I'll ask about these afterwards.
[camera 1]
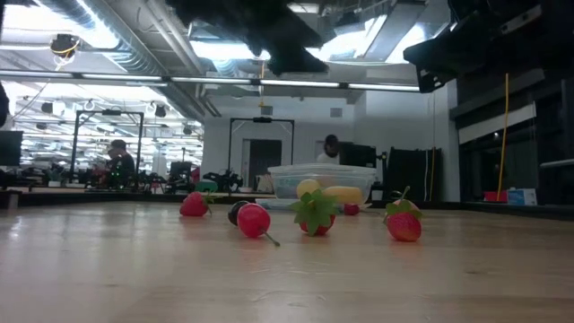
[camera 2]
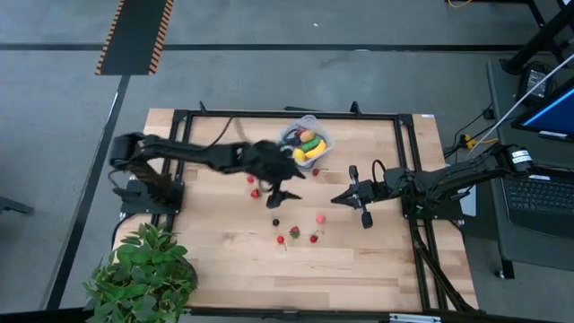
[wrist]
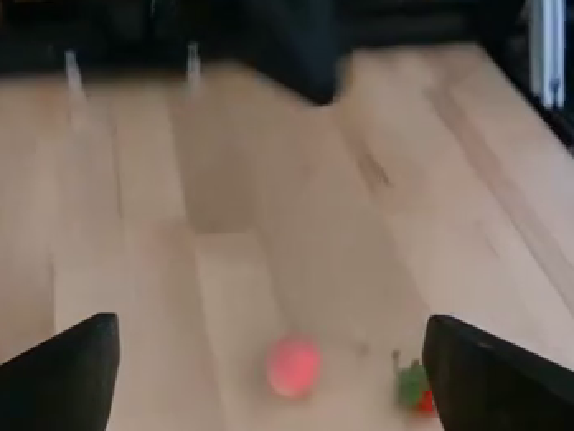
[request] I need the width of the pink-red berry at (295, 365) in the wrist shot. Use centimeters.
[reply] 2.9 cm
